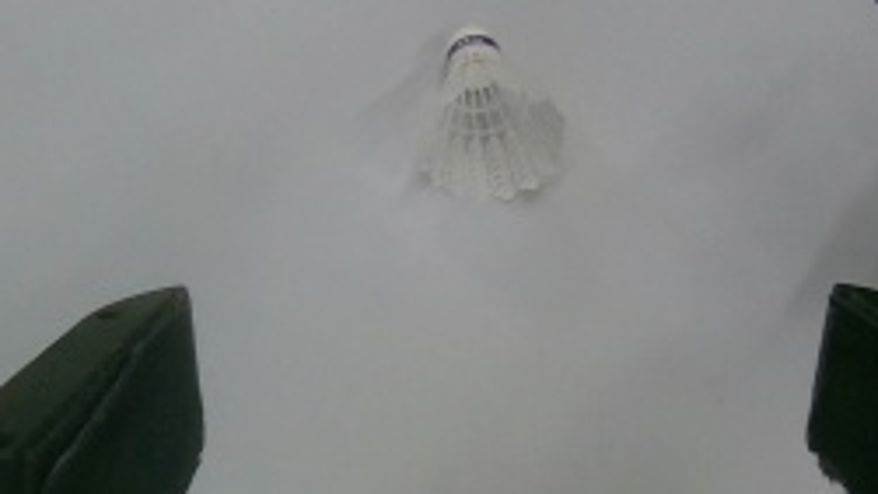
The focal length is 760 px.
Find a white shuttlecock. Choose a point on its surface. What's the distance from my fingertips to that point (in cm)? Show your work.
Where the fingertips would meet: pixel (495, 330), depth ≈ 11.4 cm
White shuttlecock: pixel (487, 148), depth ≈ 35.0 cm
Forward = object depth − fingertip depth = 35.0 − 11.4 = 23.6 cm
Right of the fingertips ≈ 1.7 cm
Down from the fingertips ≈ -6.8 cm
Distance = √(forward² + right² + down²) = √(23.6² + 1.7² + (-6.8)²) = 24.6 cm
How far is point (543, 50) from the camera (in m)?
0.382
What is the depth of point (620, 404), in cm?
32.2
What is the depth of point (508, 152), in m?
0.347
